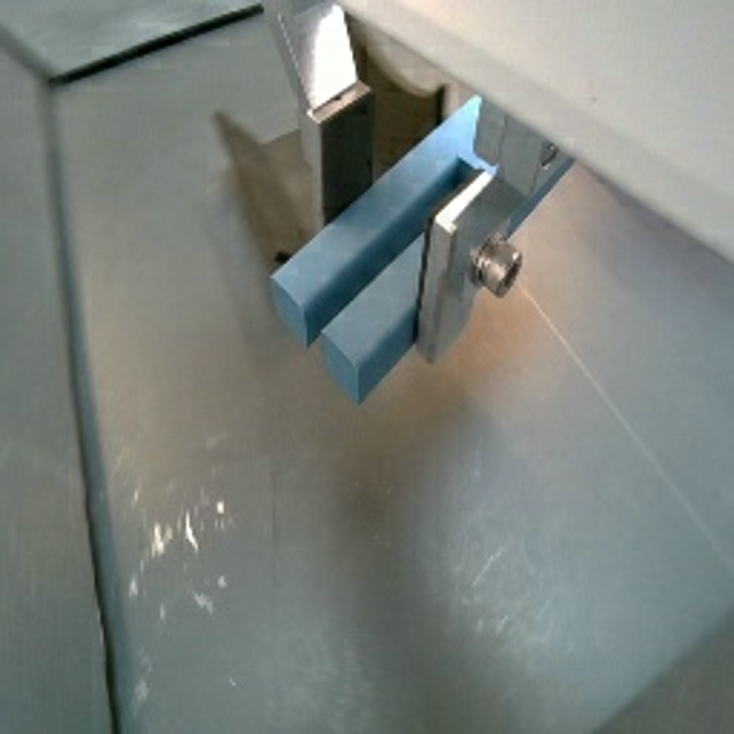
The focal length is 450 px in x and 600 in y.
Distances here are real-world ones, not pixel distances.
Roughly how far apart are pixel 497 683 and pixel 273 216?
0.211 m

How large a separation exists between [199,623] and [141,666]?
0.084 ft

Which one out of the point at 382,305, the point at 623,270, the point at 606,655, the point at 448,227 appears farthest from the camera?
the point at 623,270

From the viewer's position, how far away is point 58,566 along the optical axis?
18.9cm

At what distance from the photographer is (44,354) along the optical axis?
243 millimetres

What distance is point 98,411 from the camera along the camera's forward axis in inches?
9.71

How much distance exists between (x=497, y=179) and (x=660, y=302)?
0.670 ft

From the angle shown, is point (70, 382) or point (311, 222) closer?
point (70, 382)

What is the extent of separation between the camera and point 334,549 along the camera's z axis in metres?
0.206

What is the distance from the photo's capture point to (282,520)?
0.213 meters

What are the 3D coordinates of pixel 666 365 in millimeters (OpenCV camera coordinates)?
(165, -2, 238)

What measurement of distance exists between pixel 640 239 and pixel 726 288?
50 mm

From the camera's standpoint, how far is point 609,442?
8.69 inches

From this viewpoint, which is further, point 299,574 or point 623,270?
point 623,270

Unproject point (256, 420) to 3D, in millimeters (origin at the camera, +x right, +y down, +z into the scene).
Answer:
(-54, 20, 238)

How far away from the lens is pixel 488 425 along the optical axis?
0.229 m

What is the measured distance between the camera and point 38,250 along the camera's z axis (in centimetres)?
28.2

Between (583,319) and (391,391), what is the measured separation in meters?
0.116

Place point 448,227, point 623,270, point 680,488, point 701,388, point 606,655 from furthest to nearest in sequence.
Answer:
1. point 623,270
2. point 701,388
3. point 680,488
4. point 606,655
5. point 448,227

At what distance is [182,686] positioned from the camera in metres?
0.184

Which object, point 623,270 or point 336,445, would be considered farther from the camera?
point 623,270

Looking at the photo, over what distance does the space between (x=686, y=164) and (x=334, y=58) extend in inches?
4.08

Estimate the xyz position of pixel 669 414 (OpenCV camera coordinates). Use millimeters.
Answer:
(158, 17, 226)
